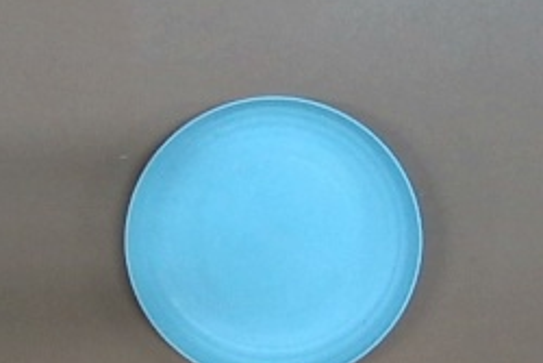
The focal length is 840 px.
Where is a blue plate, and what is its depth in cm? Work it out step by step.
Position in the image: (274, 227)
Edges: (127, 241), (420, 241)
Apparent span = 420 - 127 = 293 px
True span ≈ 19.9 cm
Depth = focal length * true span / apparent span = 840 * 19.9 / 293 = 57.1 cm
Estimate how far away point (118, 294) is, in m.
0.595
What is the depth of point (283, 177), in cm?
57.1
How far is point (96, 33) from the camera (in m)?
0.559
